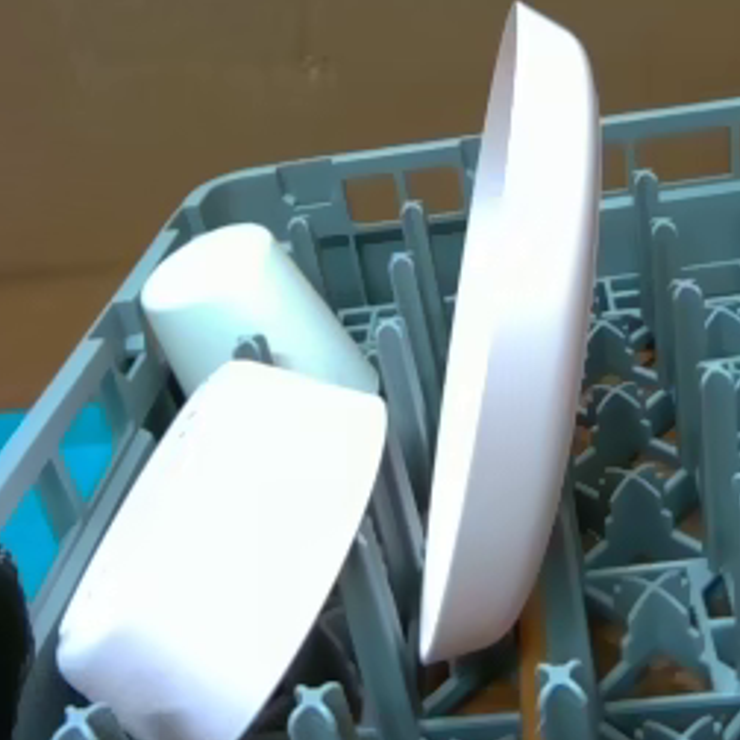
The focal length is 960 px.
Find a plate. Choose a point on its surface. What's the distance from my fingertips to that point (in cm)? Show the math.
Where the fingertips would meet: at (477, 601), depth: about 9.5 cm
Plate: at (524, 298), depth: about 19.9 cm
Ahead = object depth - fingertip depth = 19.9 - 9.5 = 10.4 cm
Right of the fingertips: about 0.9 cm
Down from the fingertips: about -2.5 cm
Total distance = sqrt(ahead^2 + right^2 + down^2) = sqrt(10.4^2 + 0.9^2 + (-2.5)^2) = 10.7 cm
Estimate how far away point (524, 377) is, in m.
0.196
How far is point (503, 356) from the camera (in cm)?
19.6
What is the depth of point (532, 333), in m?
0.198
